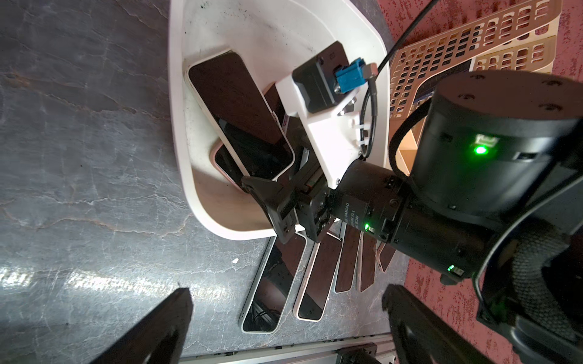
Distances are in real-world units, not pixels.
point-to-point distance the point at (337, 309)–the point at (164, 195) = 423mm
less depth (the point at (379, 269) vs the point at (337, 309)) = the point at (337, 309)
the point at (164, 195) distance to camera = 219mm
